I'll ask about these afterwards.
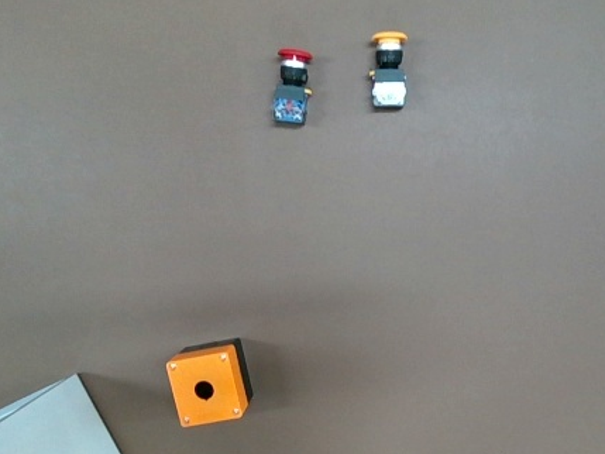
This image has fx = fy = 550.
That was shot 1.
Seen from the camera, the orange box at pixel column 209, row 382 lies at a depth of 24.0 inches.
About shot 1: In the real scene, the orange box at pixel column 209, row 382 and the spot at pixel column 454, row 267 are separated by 12.3 inches, point to point.
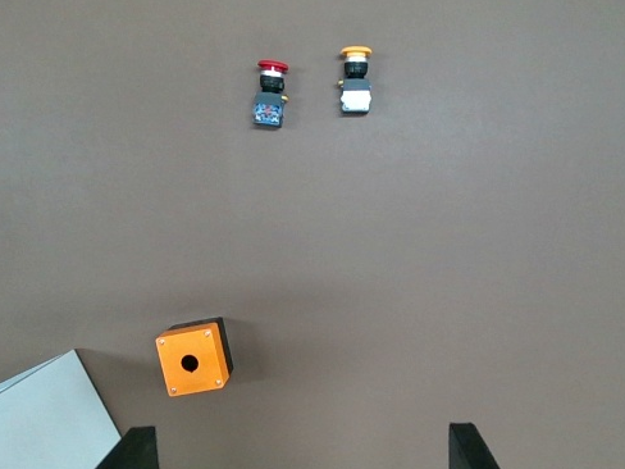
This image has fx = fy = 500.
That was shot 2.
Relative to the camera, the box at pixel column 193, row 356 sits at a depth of 24.4 inches.
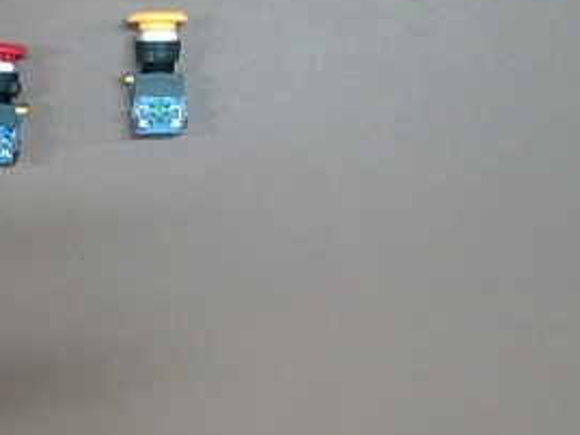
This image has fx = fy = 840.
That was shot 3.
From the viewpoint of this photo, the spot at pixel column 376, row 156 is 23.7 inches away.
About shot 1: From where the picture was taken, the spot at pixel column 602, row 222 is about 23.9 inches away.
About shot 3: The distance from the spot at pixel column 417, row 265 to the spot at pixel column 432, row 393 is 3.8 inches.
